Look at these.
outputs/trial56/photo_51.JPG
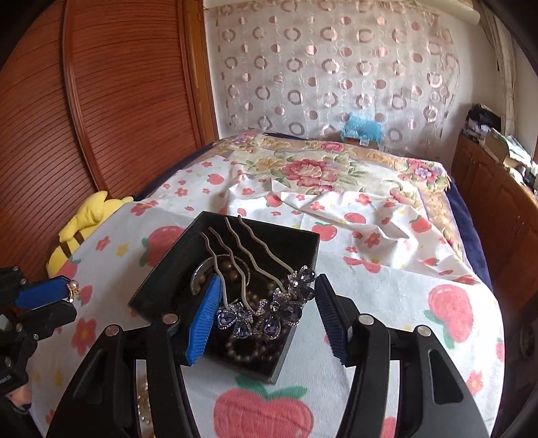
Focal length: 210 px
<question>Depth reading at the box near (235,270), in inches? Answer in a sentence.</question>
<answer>Relative to the camera, the box near (235,270) sits at a depth of 7.8 inches.</answer>
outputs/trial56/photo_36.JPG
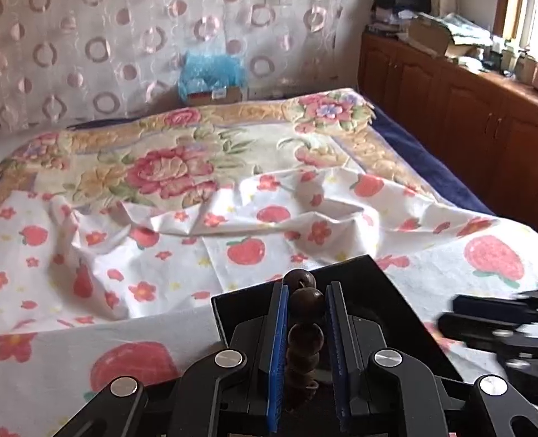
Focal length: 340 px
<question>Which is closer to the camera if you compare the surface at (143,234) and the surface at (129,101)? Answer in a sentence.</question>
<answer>Comparing the surface at (143,234) and the surface at (129,101), the smaller distance from the camera belongs to the surface at (143,234).</answer>
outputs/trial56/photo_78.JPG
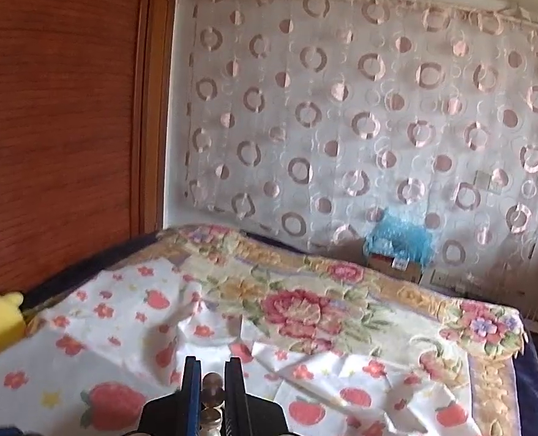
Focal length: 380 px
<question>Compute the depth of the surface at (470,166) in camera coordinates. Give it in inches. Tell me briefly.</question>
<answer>The depth of the surface at (470,166) is 70.4 inches.</answer>
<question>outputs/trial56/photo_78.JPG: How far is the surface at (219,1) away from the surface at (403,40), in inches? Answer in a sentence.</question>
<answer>The straight-line distance between the surface at (219,1) and the surface at (403,40) is 42.2 inches.</answer>
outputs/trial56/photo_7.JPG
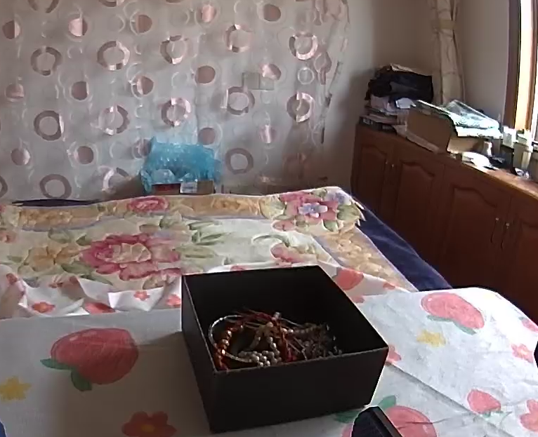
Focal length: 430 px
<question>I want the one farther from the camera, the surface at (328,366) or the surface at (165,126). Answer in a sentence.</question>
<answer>Of the surface at (328,366) and the surface at (165,126), the one sitting further away is the surface at (165,126).</answer>
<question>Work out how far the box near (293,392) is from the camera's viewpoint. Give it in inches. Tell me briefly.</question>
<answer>The box near (293,392) sits 10.6 inches from the camera.</answer>
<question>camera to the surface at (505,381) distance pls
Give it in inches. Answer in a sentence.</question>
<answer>The z-distance from the camera to the surface at (505,381) is 13.6 inches.</answer>
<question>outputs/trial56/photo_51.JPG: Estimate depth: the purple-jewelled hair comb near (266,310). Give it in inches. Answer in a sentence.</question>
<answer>From where the picture was taken, the purple-jewelled hair comb near (266,310) is about 4.4 inches away.</answer>
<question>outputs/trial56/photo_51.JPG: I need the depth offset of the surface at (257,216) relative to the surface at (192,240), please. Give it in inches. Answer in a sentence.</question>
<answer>The distance from the camera to the surface at (257,216) exceeds that to the surface at (192,240) by 19.3 inches.</answer>
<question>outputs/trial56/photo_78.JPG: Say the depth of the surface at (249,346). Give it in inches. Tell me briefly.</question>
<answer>The surface at (249,346) sits 36.1 inches from the camera.</answer>
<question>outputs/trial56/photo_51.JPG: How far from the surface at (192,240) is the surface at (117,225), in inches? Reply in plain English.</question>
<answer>Straight-line distance, the surface at (117,225) to the surface at (192,240): 8.9 inches.</answer>
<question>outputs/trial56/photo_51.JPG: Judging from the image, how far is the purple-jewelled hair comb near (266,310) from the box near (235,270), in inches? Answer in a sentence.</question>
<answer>The direct distance between the purple-jewelled hair comb near (266,310) and the box near (235,270) works out to 3.6 inches.</answer>
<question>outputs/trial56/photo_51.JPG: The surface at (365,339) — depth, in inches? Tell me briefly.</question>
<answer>The depth of the surface at (365,339) is 2.5 inches.</answer>
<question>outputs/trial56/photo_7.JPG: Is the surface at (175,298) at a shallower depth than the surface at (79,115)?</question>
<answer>yes</answer>
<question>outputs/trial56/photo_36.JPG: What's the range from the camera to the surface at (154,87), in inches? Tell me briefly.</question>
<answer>The surface at (154,87) sits 70.4 inches from the camera.</answer>
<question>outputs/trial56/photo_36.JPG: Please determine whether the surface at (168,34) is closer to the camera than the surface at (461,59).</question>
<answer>no</answer>
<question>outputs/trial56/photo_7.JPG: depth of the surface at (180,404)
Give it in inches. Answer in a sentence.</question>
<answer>The z-distance from the camera to the surface at (180,404) is 11.2 inches.</answer>
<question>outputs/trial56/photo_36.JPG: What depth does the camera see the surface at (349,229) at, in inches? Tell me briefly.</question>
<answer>The surface at (349,229) sits 26.2 inches from the camera.</answer>
